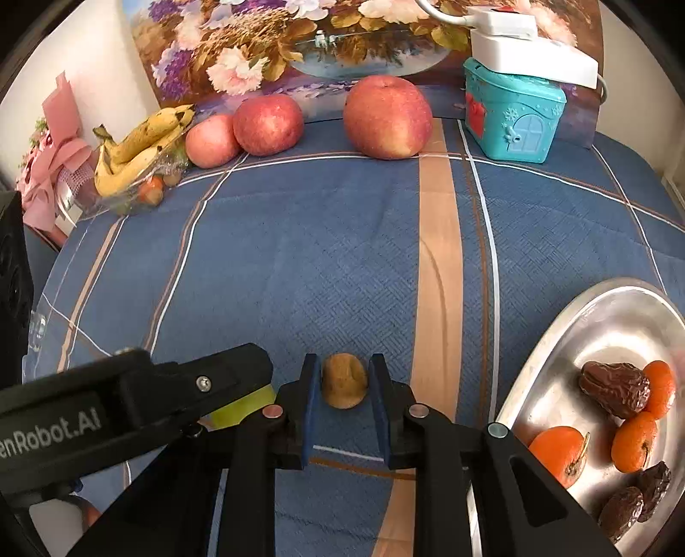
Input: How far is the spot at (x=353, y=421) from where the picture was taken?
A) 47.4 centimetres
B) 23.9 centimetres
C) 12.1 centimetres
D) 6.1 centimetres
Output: C)
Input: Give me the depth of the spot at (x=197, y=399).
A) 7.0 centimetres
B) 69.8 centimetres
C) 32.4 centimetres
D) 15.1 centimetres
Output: A)
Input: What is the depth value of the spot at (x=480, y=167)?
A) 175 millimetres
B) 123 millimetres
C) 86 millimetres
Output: A)
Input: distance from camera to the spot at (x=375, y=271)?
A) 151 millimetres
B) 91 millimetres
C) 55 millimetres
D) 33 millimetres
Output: A)
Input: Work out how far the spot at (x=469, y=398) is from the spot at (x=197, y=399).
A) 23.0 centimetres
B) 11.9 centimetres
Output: B)
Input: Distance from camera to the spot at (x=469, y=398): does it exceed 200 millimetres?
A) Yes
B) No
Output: B)
